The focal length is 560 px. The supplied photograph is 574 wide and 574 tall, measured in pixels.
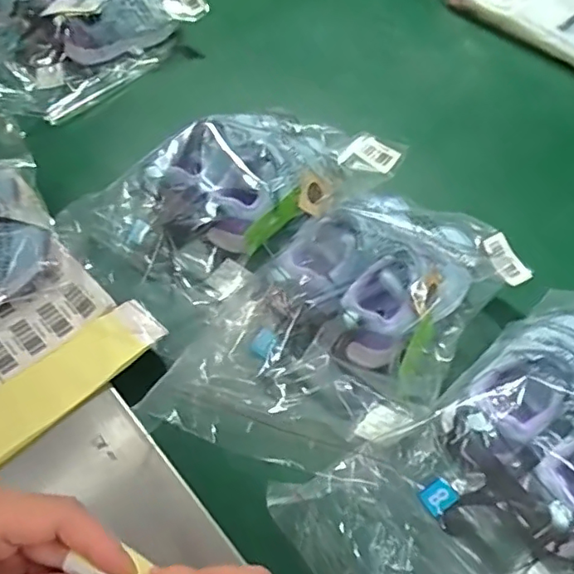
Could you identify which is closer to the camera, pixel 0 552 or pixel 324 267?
pixel 0 552

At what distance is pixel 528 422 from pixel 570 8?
2.145ft

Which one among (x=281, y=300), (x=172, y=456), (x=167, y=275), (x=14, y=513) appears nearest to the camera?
(x=14, y=513)

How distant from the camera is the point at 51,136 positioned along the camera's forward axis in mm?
690

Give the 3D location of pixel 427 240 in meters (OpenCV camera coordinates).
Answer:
(0.124, -0.041, 0.495)

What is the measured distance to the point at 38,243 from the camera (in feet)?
1.652

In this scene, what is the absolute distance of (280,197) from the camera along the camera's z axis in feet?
1.751

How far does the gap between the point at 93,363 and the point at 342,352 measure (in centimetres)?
20.3

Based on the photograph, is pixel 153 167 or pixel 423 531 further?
pixel 153 167

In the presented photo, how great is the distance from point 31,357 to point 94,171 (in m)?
0.329

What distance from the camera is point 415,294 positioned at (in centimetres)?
44.7

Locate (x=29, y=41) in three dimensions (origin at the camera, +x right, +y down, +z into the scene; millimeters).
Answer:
(-341, -325, 740)

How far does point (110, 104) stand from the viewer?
28.77 inches

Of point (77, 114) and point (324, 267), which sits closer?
point (324, 267)

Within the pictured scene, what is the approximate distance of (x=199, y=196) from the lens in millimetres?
518

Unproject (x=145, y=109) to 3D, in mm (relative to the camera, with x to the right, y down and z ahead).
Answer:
(-189, -237, 749)

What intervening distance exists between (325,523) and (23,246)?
338mm

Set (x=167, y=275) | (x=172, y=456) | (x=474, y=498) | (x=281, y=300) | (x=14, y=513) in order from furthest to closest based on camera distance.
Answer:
(x=167, y=275)
(x=281, y=300)
(x=172, y=456)
(x=474, y=498)
(x=14, y=513)

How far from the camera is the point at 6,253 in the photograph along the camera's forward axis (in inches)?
18.35

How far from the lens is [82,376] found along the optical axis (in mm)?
448

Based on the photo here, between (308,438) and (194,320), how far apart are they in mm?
148

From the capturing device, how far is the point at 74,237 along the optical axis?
557mm

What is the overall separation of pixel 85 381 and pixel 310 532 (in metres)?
0.214
